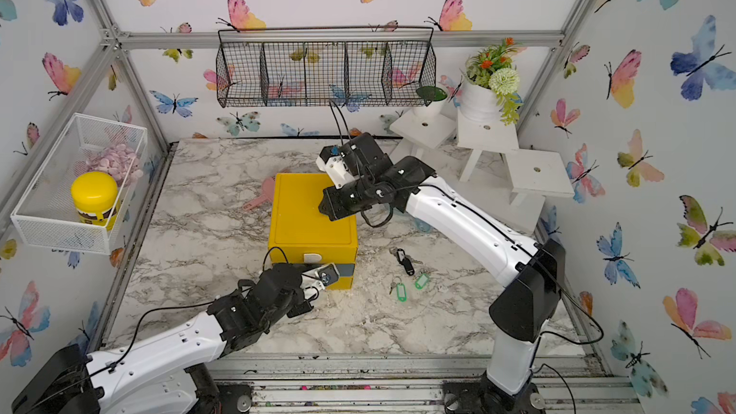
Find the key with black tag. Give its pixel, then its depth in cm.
(407, 262), 96.0 cm
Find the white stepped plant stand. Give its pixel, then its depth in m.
(475, 137), 0.940 m
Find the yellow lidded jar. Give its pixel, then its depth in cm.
(95, 195), 64.2 cm
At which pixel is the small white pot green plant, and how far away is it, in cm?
(430, 98), 103.6 cm
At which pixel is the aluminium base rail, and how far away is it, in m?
(288, 392), 0.778 m
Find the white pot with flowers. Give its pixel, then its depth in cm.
(490, 91), 86.6 cm
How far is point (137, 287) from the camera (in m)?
0.92
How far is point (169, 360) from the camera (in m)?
0.49
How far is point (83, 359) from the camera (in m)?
0.45
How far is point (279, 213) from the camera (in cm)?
79.6
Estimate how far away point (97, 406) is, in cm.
41.0
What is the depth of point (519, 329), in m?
0.50
